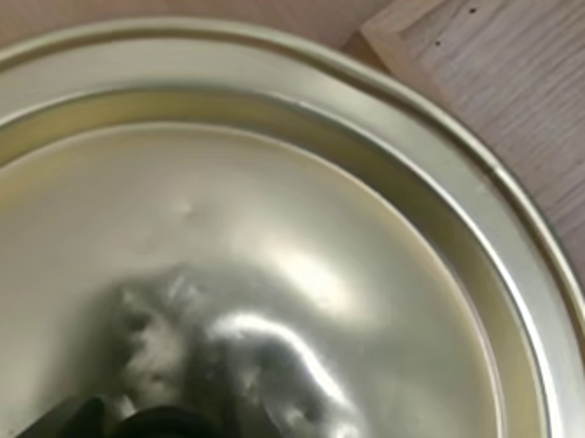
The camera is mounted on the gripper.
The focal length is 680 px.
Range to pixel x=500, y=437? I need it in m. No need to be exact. 0.14 metres
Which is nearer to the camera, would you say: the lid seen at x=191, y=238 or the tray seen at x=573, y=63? The lid
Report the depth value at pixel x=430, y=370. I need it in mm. 143 millimetres
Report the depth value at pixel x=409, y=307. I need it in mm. 143 millimetres
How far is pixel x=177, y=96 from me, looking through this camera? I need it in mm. 135 millimetres
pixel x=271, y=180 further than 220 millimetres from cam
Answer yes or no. No
